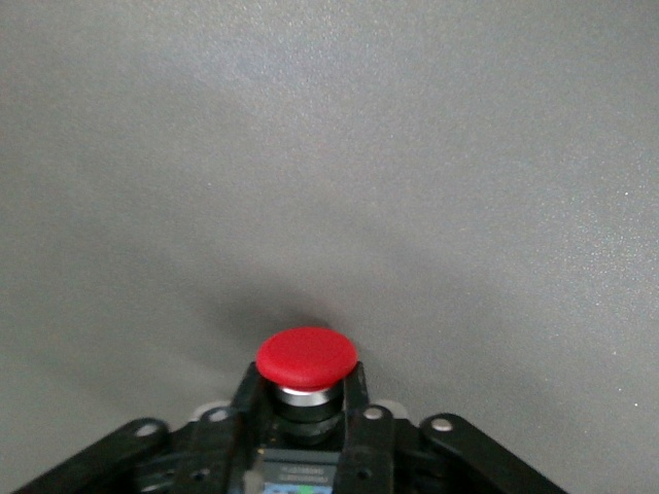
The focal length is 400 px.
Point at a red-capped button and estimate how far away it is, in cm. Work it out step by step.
Pixel: (303, 359)
Edges: (256, 359), (356, 359)
Apparent size = 356 - 256 = 100 px
Physical size: about 3.8 cm
Distance = focal length * physical size / apparent size = 400 * 3.8 / 100 = 15.2 cm
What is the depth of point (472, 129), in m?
0.154
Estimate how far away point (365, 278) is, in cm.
16.8
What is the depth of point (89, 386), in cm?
18.5
